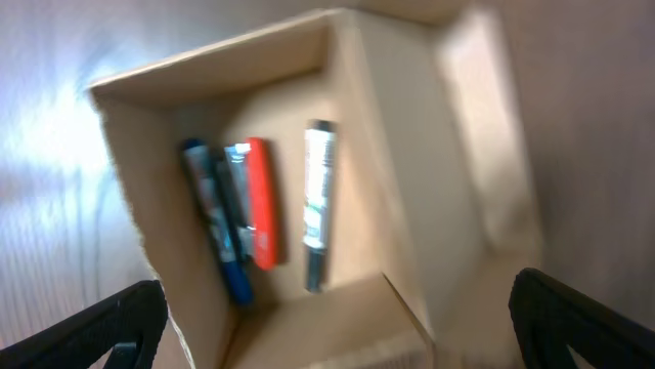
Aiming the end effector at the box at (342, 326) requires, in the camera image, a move down.
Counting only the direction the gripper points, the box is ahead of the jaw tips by 9.6 cm.
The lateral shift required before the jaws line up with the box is 1.2 cm right.
